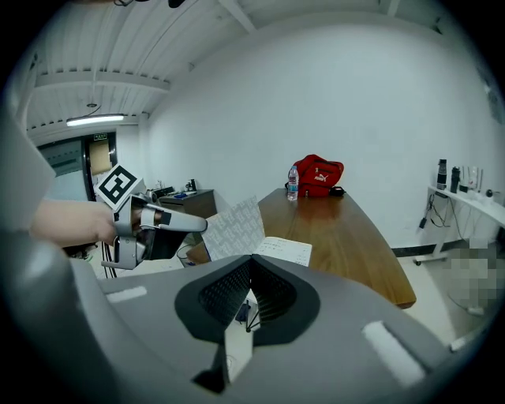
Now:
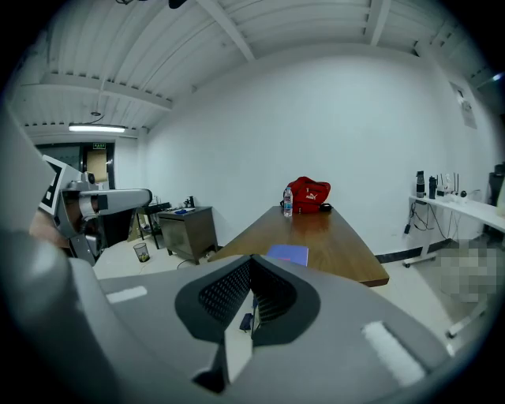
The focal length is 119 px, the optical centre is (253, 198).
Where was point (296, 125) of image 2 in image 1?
[303, 96]
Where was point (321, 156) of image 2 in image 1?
[333, 132]
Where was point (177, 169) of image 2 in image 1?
[178, 152]
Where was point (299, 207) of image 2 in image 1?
[306, 189]
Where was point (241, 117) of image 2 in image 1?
[241, 91]
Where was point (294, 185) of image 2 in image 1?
[301, 163]
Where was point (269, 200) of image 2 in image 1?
[275, 181]
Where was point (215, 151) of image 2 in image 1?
[214, 129]
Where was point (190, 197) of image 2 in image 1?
[191, 180]
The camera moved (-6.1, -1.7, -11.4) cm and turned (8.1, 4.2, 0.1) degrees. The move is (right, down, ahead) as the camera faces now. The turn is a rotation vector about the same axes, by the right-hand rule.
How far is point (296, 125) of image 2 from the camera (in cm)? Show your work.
Same point in image 1: (303, 96)
Lens distortion: too large to triangulate
Depth ≈ 103.8 cm
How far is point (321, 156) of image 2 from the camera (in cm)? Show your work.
Same point in image 1: (333, 132)
Lens distortion: too large to triangulate
Depth ≈ 100.1 cm
